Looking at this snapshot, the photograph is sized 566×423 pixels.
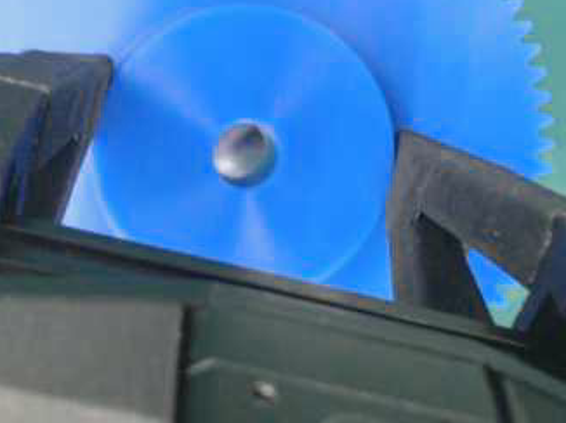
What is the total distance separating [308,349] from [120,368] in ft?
0.055

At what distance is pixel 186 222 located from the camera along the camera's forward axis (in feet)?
0.590

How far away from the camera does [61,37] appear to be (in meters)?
0.175

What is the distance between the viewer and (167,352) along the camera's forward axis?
0.096 meters

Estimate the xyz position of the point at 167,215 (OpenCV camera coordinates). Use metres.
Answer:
(-0.018, 0.001, 0.179)

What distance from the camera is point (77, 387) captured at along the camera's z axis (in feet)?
0.293

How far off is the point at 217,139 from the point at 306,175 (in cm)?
1.5

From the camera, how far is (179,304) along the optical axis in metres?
0.103

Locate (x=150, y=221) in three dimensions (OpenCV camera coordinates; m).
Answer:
(-0.021, 0.002, 0.179)

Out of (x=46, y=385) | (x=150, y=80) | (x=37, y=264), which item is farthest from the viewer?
(x=150, y=80)

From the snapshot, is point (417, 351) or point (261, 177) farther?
point (261, 177)

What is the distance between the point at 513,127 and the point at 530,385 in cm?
8.6

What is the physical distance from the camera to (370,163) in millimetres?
181

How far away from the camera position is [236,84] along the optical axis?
0.578 ft

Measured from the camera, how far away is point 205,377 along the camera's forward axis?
0.092 metres

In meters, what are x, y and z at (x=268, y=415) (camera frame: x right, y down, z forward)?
(-0.001, 0.016, 0.089)

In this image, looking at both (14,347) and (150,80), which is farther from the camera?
(150,80)

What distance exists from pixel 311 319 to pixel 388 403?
14mm

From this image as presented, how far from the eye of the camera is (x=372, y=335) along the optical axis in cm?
10.4

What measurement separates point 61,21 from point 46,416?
0.100 meters

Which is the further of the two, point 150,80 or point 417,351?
point 150,80

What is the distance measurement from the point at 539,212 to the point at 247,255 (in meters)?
0.051

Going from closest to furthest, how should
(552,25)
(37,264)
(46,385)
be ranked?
(46,385), (37,264), (552,25)
